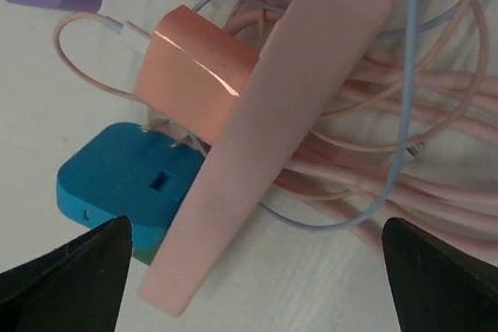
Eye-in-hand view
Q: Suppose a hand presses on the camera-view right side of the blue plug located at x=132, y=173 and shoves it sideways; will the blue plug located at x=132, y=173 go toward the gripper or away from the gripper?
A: away from the gripper
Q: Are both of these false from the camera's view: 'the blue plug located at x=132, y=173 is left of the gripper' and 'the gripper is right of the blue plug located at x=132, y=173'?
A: no
